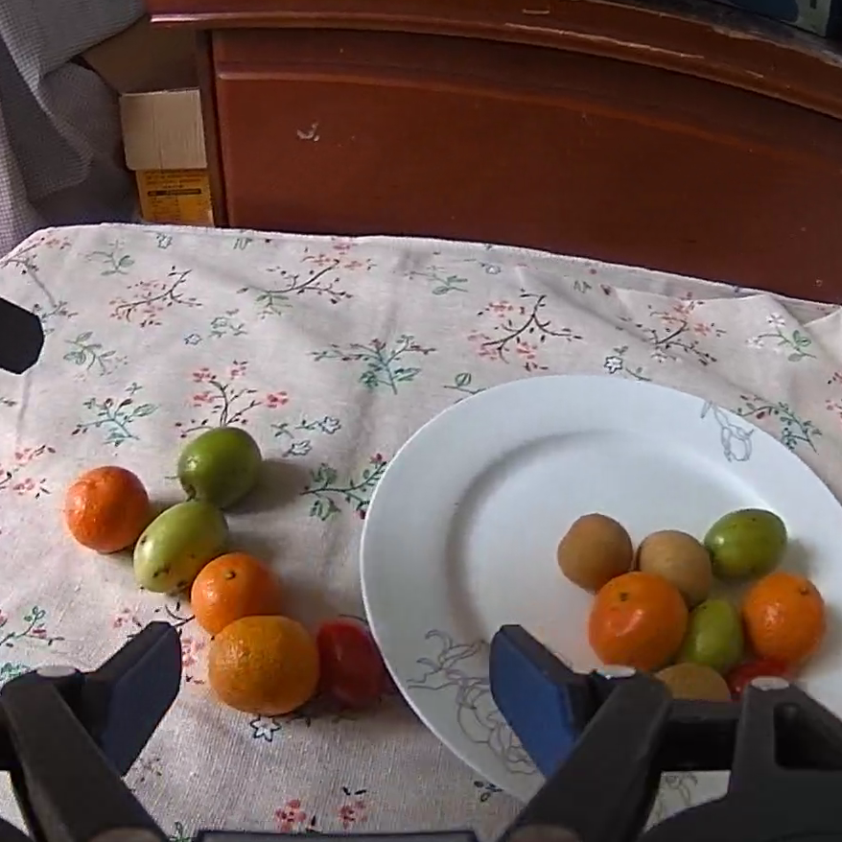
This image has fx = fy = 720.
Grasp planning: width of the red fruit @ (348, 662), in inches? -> 0.7 inches
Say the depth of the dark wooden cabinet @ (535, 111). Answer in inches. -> 13.3 inches
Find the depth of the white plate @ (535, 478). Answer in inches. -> 10.9 inches
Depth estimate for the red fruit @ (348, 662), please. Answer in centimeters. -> 21.0 centimeters
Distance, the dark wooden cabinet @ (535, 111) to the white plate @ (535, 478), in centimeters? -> 20.6 centimeters
